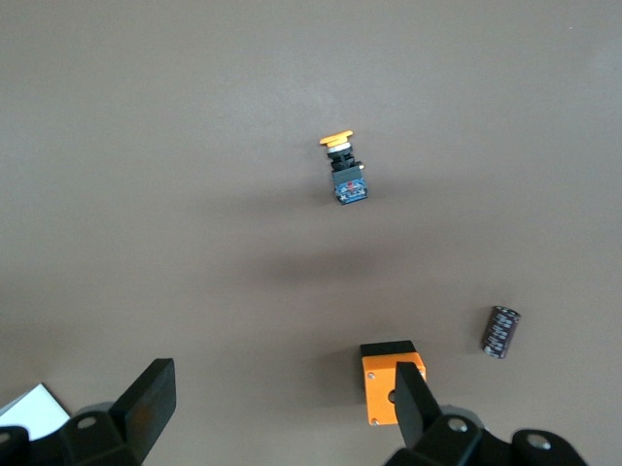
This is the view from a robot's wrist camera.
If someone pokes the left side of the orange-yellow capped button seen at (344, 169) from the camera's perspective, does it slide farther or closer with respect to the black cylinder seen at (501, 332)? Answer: closer
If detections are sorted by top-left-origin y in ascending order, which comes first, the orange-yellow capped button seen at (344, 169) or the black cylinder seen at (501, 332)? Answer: the orange-yellow capped button
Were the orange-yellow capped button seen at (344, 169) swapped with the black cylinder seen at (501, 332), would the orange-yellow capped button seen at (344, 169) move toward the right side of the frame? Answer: yes
